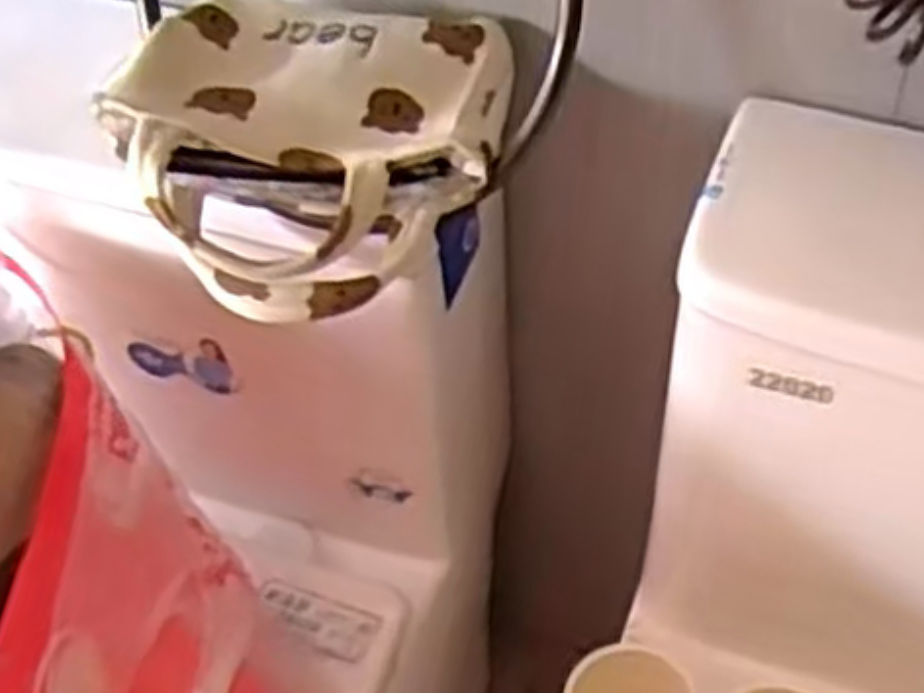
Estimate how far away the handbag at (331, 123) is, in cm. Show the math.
Opposite edges: (94, 107), (510, 107)
Actual span ≈ 23.9 cm
Span in the image = 510 − 94 = 416 px
Focal length ≈ 1350 px
Distance from the camera = focal length × actual span ÷ span in the image = 1350 × 23.9 ÷ 416 = 77.6 cm
